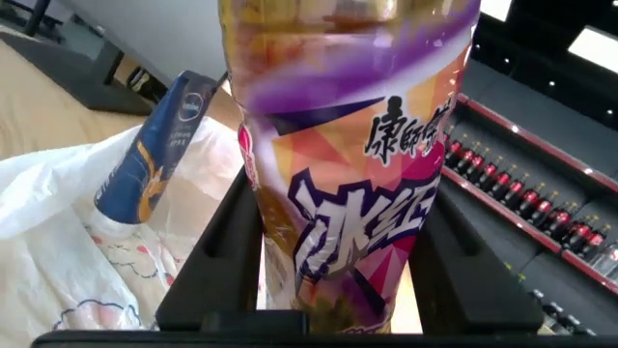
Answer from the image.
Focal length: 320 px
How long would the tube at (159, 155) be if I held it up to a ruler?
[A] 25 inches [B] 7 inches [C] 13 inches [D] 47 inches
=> B
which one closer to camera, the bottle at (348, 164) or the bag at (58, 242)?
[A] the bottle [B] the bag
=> A
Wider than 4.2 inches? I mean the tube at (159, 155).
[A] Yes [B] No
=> B
